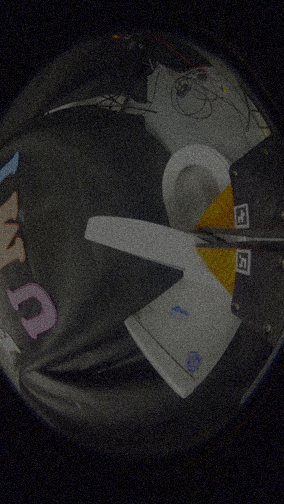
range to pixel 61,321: 574 mm
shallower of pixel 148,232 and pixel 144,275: pixel 148,232
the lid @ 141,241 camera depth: 135 mm
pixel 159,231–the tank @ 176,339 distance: 294 mm
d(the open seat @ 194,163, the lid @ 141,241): 313 mm
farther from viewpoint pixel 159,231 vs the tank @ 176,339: the tank @ 176,339
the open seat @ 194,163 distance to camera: 300 mm
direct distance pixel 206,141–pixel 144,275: 819 mm
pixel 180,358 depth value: 239 mm
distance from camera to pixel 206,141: 513 mm
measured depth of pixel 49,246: 524 mm
